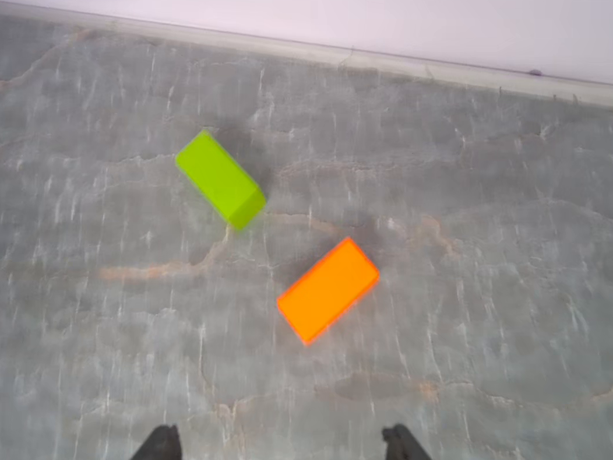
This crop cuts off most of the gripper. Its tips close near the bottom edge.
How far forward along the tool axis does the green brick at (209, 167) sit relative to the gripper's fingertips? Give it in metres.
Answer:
The green brick at (209, 167): 0.198 metres.
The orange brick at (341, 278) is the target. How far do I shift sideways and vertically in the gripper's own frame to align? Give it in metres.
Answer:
The gripper should go 0.040 metres right and 0.045 metres down.
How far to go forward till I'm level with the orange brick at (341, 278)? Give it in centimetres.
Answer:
14.2 centimetres in the pointing direction.
